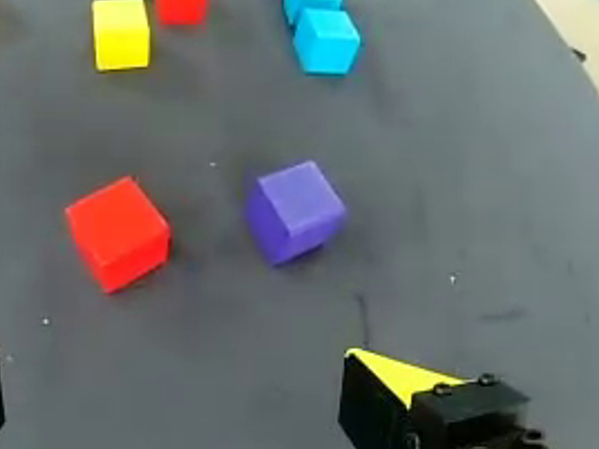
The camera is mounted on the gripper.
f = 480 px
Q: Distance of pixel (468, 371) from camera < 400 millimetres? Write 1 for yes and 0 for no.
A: 1
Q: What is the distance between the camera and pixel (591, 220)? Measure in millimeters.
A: 289
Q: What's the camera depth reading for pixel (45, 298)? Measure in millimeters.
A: 174
